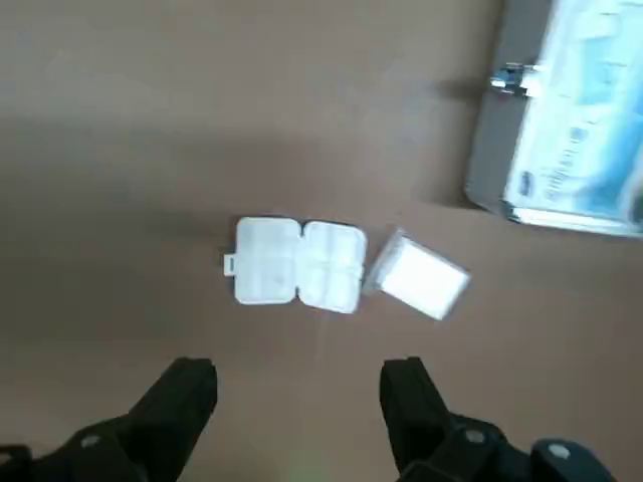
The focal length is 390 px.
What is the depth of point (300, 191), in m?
0.473
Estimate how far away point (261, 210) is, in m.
0.480
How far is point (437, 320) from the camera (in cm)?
52.4
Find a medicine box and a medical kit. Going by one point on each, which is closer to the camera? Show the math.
Medicine box: at (265, 263), depth ≈ 48.4 cm
Medical kit: at (573, 131), depth ≈ 37.0 cm
Depths: 37.0 < 48.4
Closer to the camera: medical kit
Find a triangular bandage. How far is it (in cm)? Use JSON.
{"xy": [425, 278], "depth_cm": 49.3}
